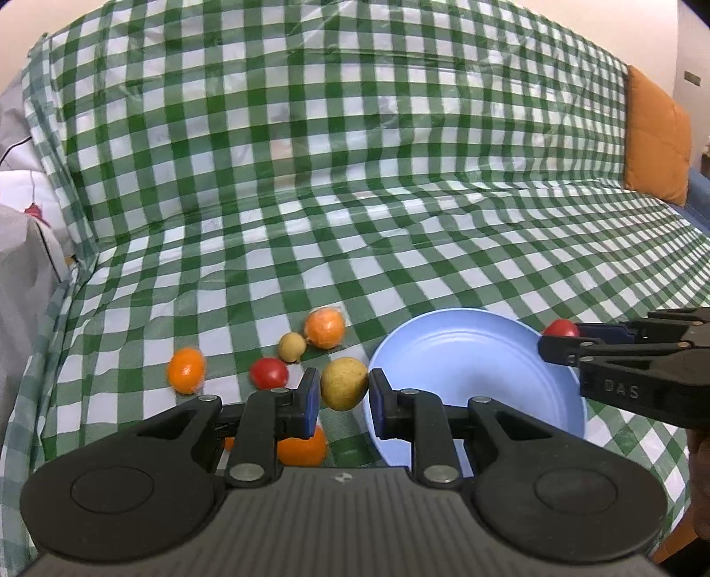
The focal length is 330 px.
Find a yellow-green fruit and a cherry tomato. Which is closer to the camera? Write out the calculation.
Yellow-green fruit: at (344, 381), depth ≈ 14.2 cm
Cherry tomato: at (270, 373), depth ≈ 27.3 cm
Compare the depths: 14.2 < 27.3
Answer: yellow-green fruit
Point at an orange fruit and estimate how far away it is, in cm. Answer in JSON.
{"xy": [186, 367], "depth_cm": 25.7}
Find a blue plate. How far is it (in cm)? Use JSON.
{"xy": [459, 355], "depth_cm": 29.8}
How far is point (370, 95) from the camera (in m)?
0.47
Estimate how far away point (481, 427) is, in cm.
7.9
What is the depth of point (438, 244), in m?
0.44
